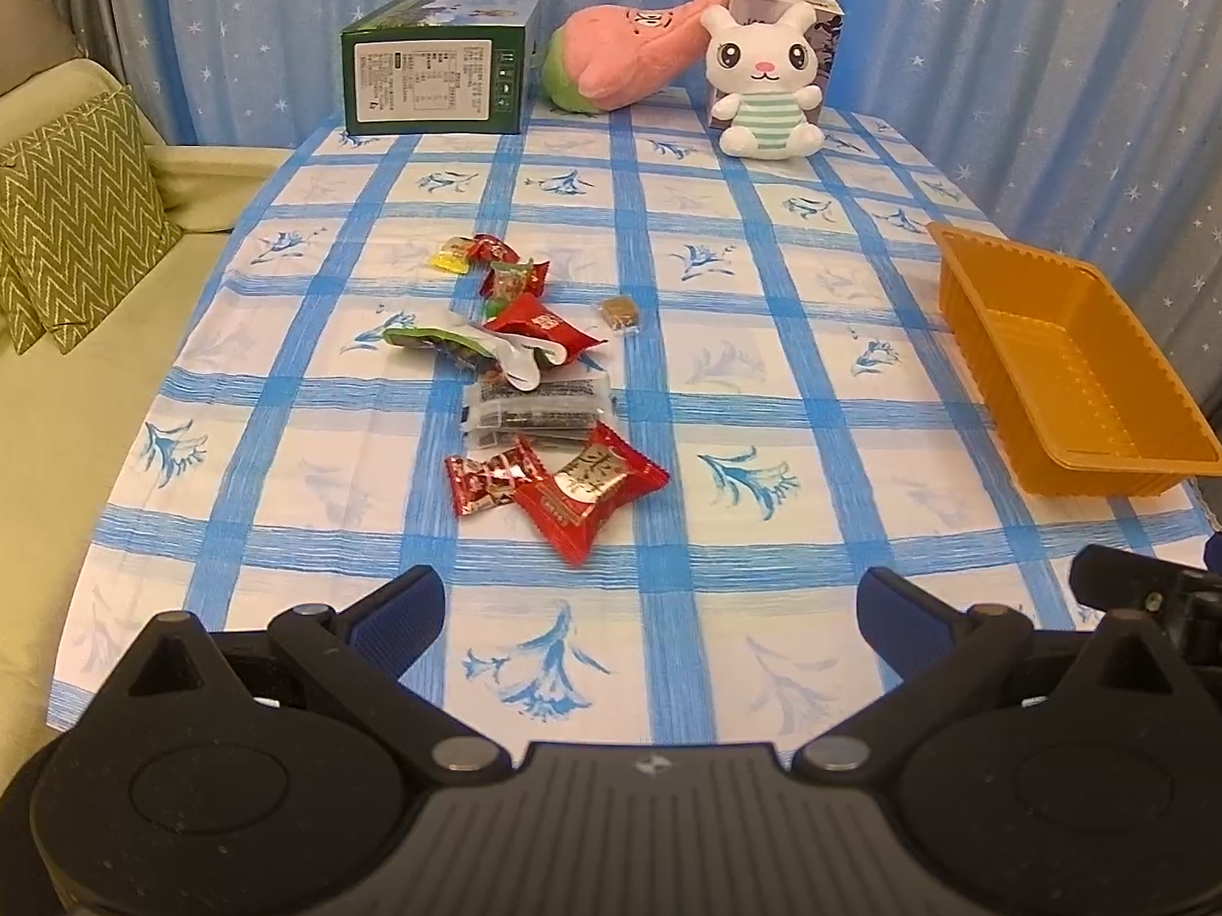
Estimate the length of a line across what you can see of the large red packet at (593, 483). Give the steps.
Actual size ≈ 6.3 cm
Edges: (542, 532), (632, 448)
Apparent size = √((632 - 542)² + (532 - 448)²) = 123 px
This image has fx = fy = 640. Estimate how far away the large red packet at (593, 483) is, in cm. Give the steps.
Depth = focal length × actual size / apparent size = 640 × 6.3 / 123 = 32.8 cm
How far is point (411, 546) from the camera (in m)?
0.30
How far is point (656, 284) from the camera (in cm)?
47.9
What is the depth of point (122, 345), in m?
0.79
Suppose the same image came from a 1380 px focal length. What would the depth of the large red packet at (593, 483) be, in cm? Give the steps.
Depth = focal length × actual size / apparent size = 1380 × 6.3 / 123 = 70.7 cm
